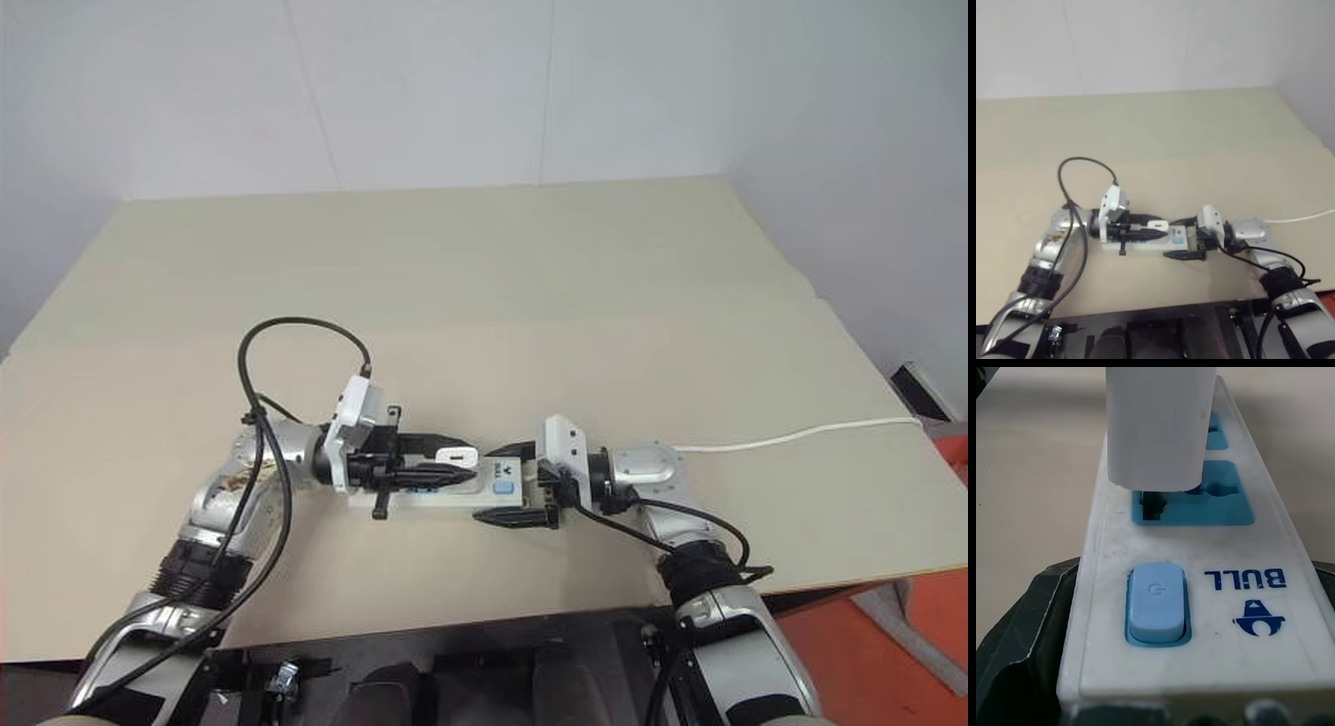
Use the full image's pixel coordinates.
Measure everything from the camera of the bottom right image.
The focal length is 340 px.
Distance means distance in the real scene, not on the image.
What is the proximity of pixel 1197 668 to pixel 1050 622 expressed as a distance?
2.9 centimetres

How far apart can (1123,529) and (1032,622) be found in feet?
0.09

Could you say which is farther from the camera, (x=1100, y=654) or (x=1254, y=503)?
(x=1254, y=503)

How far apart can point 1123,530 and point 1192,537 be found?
0.053 ft

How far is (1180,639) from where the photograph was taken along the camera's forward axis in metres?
0.06

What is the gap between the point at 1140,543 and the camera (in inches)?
3.06

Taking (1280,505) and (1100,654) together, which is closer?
(1100,654)

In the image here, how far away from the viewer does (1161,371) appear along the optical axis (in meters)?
0.06

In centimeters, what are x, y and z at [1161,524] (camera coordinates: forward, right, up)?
(8.2, 0.1, 0.5)

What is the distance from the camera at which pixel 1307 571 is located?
71 millimetres

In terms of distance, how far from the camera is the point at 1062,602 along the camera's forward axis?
72mm

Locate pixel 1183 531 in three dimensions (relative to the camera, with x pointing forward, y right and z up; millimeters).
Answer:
(80, 6, 3)

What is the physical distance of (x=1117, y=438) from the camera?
72mm

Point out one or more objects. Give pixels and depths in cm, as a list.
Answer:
- power strip (1185,588): 6.9 cm
- blue switch (1157,603): 6.4 cm

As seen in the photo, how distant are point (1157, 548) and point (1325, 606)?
0.117 feet

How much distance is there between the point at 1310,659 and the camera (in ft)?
0.20

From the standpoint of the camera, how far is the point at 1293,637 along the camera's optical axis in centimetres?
6.2
